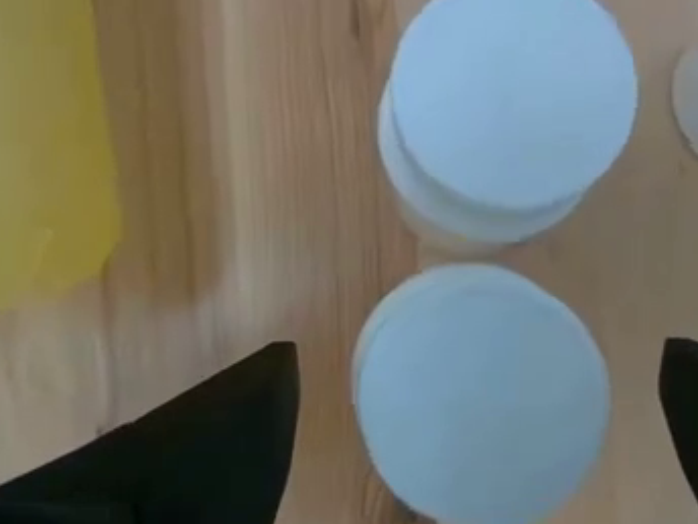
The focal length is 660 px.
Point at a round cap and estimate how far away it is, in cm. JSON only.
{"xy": [514, 80], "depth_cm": 9.3}
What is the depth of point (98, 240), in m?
0.148
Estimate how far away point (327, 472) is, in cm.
15.9
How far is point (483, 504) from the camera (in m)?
0.090
